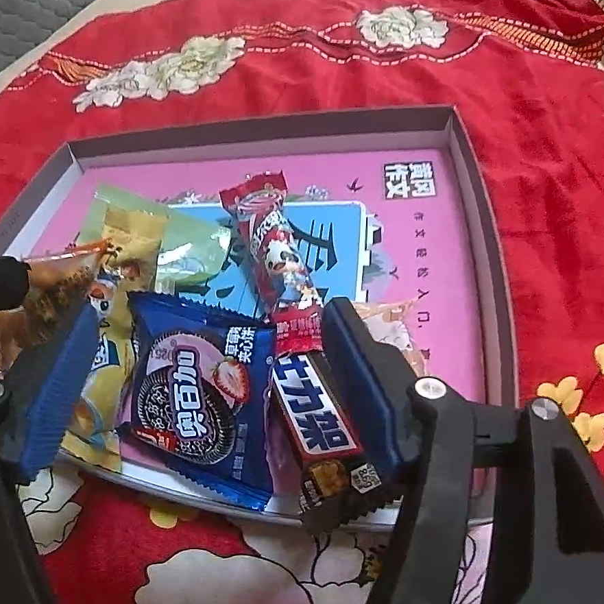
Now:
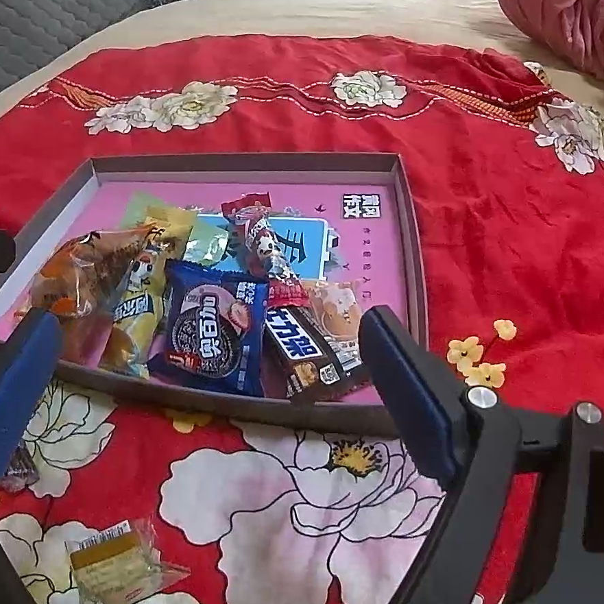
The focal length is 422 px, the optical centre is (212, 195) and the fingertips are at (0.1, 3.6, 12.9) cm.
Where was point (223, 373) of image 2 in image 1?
[212, 459]
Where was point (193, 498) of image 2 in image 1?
out of view
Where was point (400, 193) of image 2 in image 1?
[459, 158]
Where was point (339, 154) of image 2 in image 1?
[374, 110]
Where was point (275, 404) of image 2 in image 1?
[283, 519]
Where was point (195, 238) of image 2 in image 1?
[184, 244]
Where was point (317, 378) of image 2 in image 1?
[346, 484]
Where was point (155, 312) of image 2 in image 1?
[121, 363]
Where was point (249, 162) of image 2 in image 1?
[260, 130]
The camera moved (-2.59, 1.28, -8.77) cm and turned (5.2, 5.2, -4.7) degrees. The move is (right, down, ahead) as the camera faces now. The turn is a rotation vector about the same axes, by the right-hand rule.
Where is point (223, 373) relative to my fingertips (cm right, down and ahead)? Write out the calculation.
In image 1: (212, 459)
Lens distortion: too large to triangulate
Depth ~ 21.1 cm
Right of the camera ~ 0.6 cm
Down from the camera ~ 9.5 cm
From the fingertips = (right, down, depth) - fingertips = (0.6, 9.5, 21.1) - (0.1, 3.6, 12.9) = (0.5, 5.9, 8.2) cm
If I closed now, would that point be between the fingertips? no
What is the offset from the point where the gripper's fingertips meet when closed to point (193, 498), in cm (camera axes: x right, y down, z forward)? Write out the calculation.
In image 1: out of view, so can't triangulate
Depth ~ 17.1 cm
Right of the camera ~ -0.9 cm
Down from the camera ~ 15.1 cm
From the fingertips = (right, down, depth) - fingertips = (-0.9, 15.1, 17.1) - (0.1, 3.6, 12.9) = (-1.0, 11.5, 4.2) cm
If I closed now, would that point be between the fingertips? no
